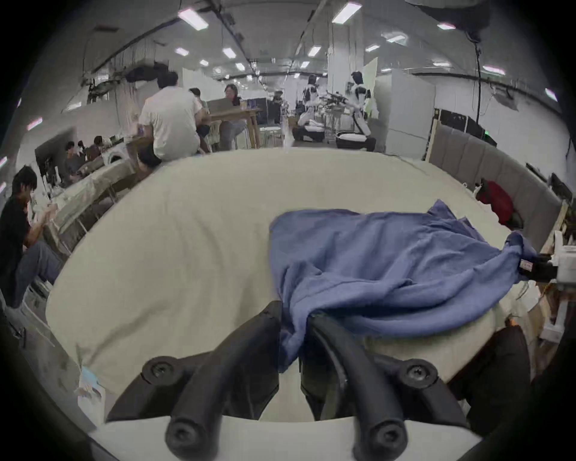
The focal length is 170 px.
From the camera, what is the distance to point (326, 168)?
681 mm

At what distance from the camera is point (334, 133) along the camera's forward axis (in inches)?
129.29

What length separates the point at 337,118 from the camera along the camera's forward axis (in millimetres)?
3047

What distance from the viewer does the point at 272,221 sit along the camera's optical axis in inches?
15.32

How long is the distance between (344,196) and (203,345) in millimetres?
493

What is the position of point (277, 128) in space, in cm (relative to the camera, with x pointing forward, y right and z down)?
(221.9, -15.3, -150.3)

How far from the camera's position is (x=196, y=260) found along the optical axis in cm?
29.8

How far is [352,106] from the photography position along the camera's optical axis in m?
2.180

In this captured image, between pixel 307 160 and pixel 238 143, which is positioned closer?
pixel 307 160

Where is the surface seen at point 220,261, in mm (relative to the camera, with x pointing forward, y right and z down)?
(296, -125, 57)

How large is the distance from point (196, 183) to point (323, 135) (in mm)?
3443

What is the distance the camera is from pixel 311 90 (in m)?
2.647

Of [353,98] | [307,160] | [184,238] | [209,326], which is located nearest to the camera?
[209,326]

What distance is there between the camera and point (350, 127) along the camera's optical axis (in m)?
3.004

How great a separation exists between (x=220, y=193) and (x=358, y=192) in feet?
1.456

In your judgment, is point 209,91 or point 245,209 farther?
point 209,91

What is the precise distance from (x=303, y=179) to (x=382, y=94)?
136.25 inches

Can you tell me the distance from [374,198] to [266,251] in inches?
15.21

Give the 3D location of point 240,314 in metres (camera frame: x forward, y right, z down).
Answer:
(0.223, -0.069, 0.121)

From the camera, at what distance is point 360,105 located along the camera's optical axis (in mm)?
2148

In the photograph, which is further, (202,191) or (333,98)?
(333,98)

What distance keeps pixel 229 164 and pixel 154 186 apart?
0.384 meters

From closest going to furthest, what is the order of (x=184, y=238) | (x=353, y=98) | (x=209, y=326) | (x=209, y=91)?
(x=209, y=326), (x=184, y=238), (x=353, y=98), (x=209, y=91)
